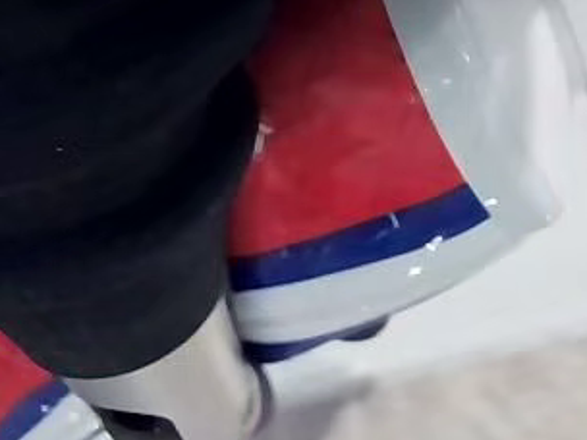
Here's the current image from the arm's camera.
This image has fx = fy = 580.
real distance pixel (421, 246) to pixel (41, 60): 47 millimetres
camera-to-pixel (55, 230) distance: 59 millimetres
range to pixel (369, 43): 63 millimetres
